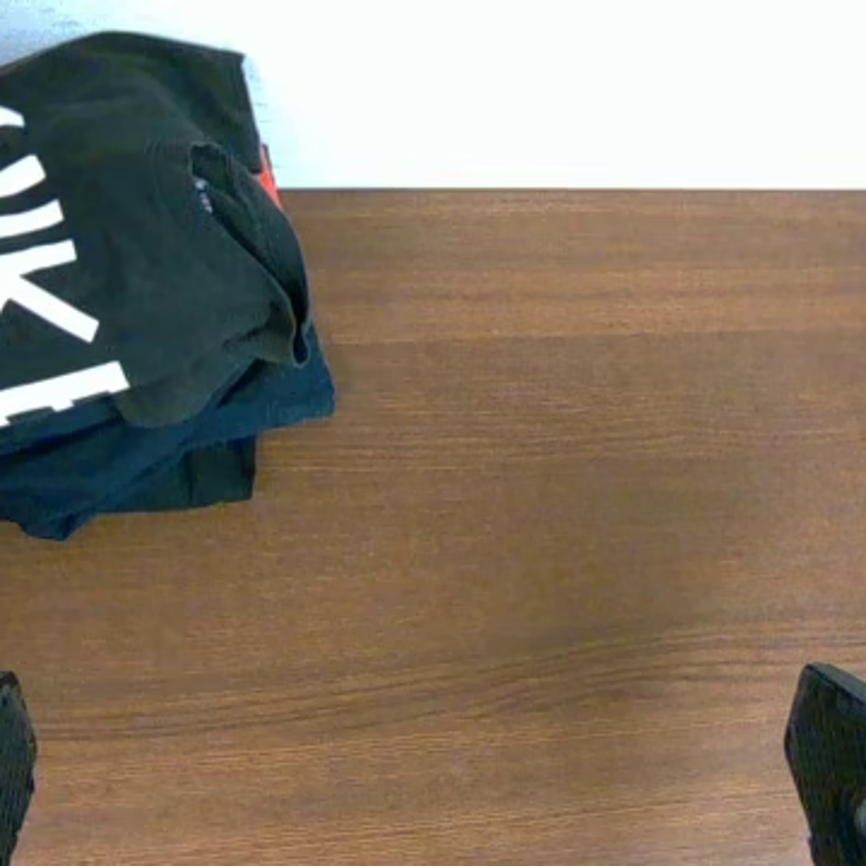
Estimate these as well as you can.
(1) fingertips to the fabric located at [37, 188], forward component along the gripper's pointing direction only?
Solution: about 383 millimeters
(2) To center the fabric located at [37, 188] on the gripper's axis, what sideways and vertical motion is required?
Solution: 214 millimeters to the left and 4 millimeters up
